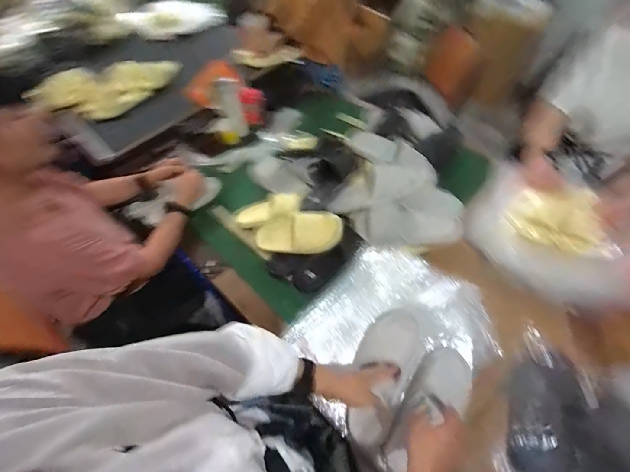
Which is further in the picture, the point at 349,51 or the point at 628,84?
the point at 349,51

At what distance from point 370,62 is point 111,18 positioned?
5.142 feet

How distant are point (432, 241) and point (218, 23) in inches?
60.78

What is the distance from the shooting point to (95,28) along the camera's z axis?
136.4cm

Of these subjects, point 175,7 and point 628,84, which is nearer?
point 628,84

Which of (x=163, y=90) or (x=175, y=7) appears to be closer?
(x=163, y=90)

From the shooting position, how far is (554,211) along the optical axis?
2.523ft

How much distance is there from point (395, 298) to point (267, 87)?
41.09 inches

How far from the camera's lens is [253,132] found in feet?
3.822

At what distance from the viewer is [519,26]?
178.2cm

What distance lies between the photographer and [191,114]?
114.2 centimetres

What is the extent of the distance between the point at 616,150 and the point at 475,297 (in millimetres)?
681

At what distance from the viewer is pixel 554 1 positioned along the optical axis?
1662 millimetres

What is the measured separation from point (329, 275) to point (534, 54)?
6.676 ft

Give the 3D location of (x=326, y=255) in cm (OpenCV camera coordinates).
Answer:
(3.1, 5.4, 78.7)

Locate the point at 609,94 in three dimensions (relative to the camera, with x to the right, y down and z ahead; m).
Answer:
(0.870, -0.415, 0.885)

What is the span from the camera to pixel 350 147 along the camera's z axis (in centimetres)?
92.9

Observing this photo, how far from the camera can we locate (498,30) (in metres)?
1.840

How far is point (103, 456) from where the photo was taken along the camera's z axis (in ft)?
0.596

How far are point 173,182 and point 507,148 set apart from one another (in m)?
1.112

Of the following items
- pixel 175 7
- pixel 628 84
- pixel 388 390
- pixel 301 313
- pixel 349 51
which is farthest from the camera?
pixel 349 51

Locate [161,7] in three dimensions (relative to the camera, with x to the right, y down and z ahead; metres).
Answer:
(-0.746, -1.112, 1.417)

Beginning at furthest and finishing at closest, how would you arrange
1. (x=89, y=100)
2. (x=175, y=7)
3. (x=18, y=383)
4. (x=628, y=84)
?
(x=175, y=7), (x=89, y=100), (x=628, y=84), (x=18, y=383)
